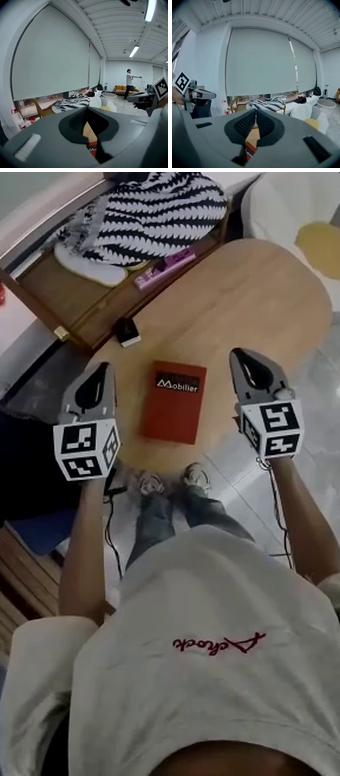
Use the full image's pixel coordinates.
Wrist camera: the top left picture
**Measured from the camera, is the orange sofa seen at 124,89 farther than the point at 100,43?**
Yes.

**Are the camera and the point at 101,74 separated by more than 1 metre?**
Yes.

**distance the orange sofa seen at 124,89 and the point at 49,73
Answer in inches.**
163.3

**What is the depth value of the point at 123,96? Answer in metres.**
2.723

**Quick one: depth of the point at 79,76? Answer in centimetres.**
126.5

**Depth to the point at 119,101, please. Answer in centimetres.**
209.6

